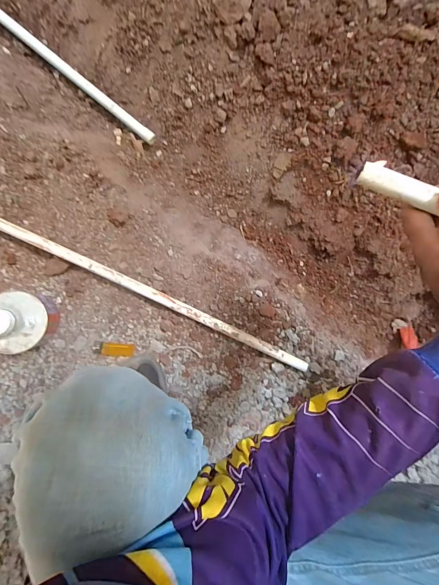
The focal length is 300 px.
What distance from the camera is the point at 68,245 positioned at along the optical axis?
0.56 metres

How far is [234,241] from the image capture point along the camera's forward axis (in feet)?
2.37

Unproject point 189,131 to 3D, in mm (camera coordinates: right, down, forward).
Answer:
(-70, -370, 677)

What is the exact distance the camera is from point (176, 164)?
716 millimetres

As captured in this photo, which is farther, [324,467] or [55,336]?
[55,336]

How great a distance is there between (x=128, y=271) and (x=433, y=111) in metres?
0.69

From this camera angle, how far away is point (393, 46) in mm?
568

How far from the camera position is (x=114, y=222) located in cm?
57.9

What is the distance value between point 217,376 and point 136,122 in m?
0.58

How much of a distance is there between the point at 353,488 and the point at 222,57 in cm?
73.8

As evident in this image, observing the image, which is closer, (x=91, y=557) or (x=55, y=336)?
(x=91, y=557)

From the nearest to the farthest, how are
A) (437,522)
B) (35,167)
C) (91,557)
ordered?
(91,557), (437,522), (35,167)

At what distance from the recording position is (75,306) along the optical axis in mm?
578

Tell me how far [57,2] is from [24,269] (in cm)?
54.7

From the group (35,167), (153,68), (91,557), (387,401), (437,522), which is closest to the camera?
(91,557)

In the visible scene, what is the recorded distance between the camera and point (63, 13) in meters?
0.59

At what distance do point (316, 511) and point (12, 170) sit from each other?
2.217ft

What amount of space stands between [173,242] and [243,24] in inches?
17.21

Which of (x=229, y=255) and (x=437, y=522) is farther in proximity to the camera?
(x=229, y=255)

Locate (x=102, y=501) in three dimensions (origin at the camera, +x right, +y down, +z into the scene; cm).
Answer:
(-6.7, 11.8, 17.6)

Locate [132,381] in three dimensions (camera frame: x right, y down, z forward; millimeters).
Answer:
(-66, 67, 232)

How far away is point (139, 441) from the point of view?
191mm

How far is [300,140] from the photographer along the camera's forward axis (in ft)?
2.06
